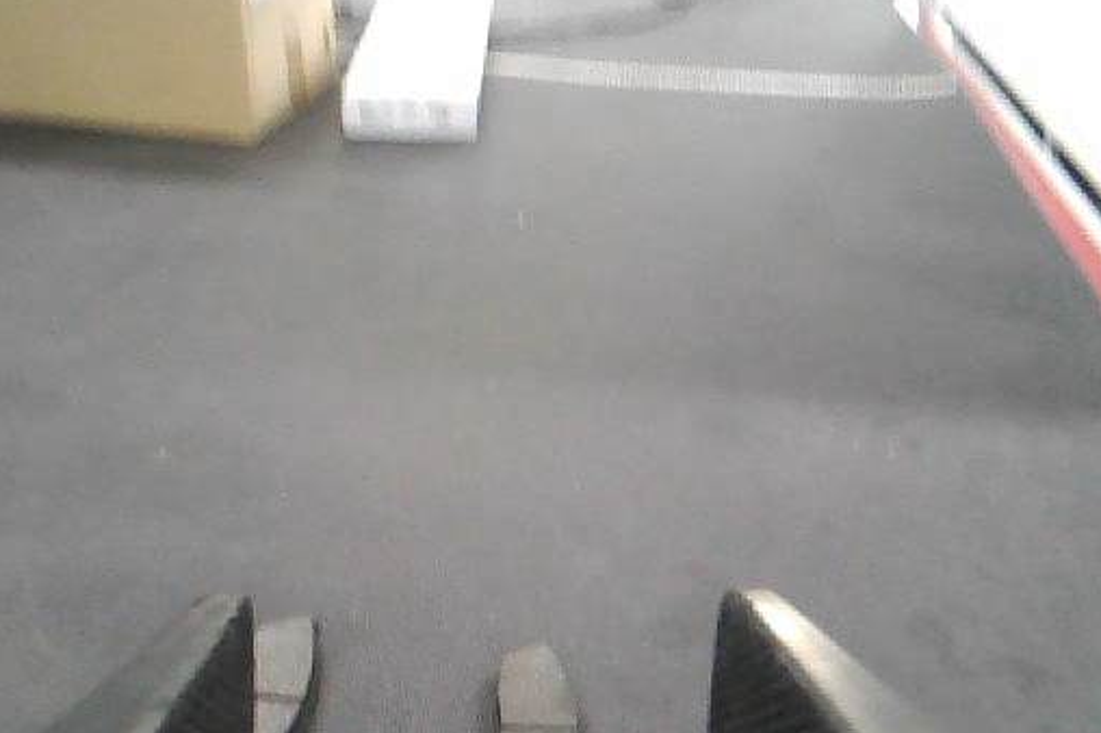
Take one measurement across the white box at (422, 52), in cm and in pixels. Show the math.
Physical span ≈ 14.5 cm
Opposite edges: (356, 52), (486, 52)
Span in the image = 486 - 356 = 130 px
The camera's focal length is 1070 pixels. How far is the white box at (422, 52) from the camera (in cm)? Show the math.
Depth = focal length × physical span / span in the image = 1070 × 14.5 / 130 = 119.3 cm
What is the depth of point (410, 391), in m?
0.686
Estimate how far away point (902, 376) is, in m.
0.712
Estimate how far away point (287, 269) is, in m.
0.842
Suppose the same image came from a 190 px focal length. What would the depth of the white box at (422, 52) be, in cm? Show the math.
Depth = focal length × physical span / span in the image = 190 × 14.5 / 130 = 21.2 cm
